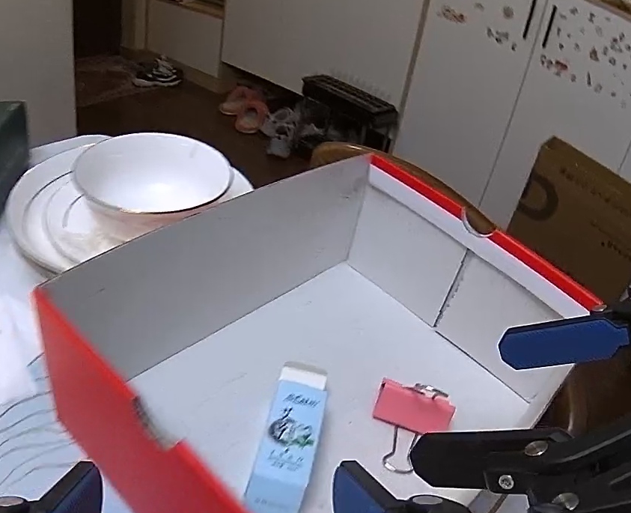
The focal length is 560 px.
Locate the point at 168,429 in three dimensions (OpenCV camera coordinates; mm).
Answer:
(-89, 106, 324)

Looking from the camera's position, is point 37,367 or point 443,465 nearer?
point 443,465

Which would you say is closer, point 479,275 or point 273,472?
point 273,472

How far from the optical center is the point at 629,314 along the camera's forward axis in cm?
19.6

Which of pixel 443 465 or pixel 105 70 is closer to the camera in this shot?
pixel 443 465

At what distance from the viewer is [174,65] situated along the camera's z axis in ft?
9.342

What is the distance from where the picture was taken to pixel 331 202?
16.83 inches

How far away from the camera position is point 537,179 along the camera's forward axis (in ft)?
5.421

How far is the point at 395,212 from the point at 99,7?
9.696ft

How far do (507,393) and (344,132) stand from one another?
6.361ft

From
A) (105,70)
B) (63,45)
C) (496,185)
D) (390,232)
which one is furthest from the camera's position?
(105,70)

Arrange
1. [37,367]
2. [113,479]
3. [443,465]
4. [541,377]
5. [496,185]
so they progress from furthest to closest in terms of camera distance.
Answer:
[496,185]
[541,377]
[37,367]
[113,479]
[443,465]

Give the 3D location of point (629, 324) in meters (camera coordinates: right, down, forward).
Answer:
(0.125, 0.022, 0.195)

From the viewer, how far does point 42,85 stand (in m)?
1.183

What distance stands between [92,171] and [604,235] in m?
1.585

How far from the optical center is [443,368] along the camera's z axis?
419 mm

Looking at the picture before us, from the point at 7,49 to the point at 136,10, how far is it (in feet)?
6.654

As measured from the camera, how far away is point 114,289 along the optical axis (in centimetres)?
29.6

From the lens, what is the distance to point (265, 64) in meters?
2.450

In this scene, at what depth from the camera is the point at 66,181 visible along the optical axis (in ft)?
1.451

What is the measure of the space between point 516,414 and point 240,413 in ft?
0.690

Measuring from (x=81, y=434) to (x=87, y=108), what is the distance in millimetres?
2457

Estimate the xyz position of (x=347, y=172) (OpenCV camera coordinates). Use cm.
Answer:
(2.5, -6.4, 42.3)
